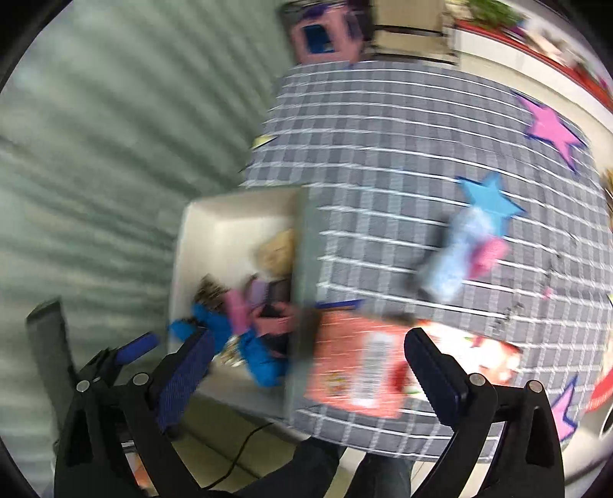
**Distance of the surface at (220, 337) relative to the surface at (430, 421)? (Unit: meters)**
Around 0.322 m.

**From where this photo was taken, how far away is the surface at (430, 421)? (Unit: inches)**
Around 9.7 in.

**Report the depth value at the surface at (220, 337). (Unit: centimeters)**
Around 29.9 cm.

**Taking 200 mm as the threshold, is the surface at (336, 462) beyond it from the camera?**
Yes.

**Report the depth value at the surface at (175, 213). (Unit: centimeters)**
Around 76.4 cm.

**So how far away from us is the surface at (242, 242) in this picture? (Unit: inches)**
Around 15.5 in.

